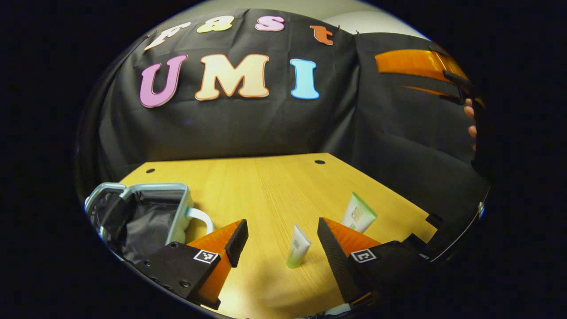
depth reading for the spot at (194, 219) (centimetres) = 26.2
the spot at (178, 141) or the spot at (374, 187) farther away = spot at (178, 141)
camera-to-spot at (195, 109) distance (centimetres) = 53.1
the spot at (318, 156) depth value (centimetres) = 75.9
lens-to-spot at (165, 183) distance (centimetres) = 26.9
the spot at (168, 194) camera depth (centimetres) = 26.4
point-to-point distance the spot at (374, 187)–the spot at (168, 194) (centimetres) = 65.7
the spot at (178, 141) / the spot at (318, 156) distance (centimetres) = 74.7
